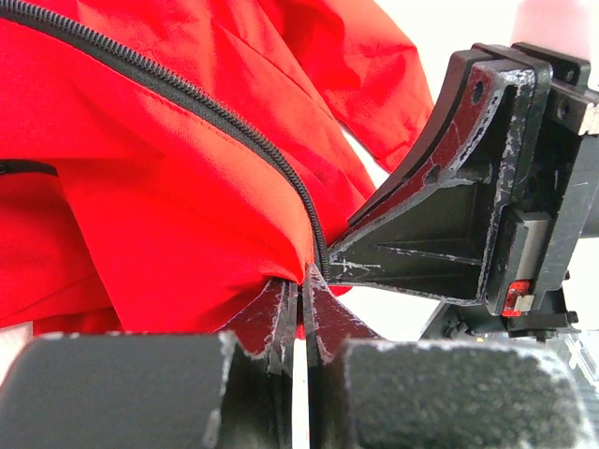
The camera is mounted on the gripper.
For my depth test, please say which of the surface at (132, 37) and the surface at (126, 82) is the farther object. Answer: The surface at (132, 37).
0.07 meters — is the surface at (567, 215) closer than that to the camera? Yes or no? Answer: No.
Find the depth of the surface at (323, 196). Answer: Approx. 0.175 meters.
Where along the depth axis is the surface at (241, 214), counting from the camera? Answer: Approx. 0.119 meters.
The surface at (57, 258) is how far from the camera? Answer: Approx. 0.224 meters.
